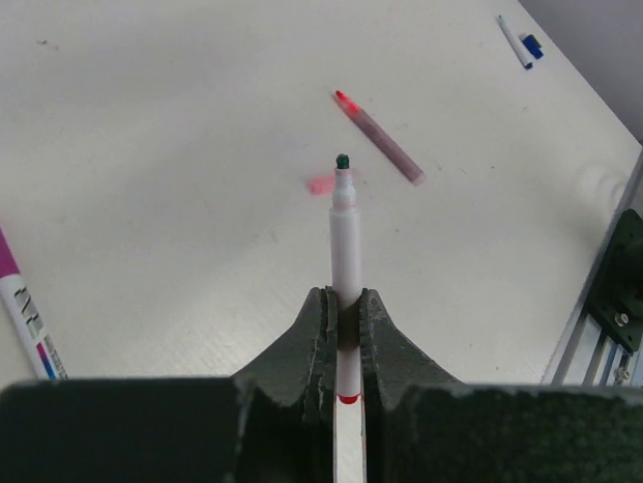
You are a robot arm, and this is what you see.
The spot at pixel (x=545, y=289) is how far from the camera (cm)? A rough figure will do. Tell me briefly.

It's about 40cm away.

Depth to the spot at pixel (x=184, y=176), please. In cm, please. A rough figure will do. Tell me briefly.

I'd estimate 29cm.

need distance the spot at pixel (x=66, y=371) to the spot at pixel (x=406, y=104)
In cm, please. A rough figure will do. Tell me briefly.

I get 34cm.

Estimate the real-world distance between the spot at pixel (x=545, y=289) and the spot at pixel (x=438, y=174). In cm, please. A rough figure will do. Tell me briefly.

Straight line: 15cm.

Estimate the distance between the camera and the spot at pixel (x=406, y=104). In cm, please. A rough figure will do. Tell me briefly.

The depth is 42cm.

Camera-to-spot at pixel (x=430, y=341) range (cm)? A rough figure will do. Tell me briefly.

Depth: 32cm.

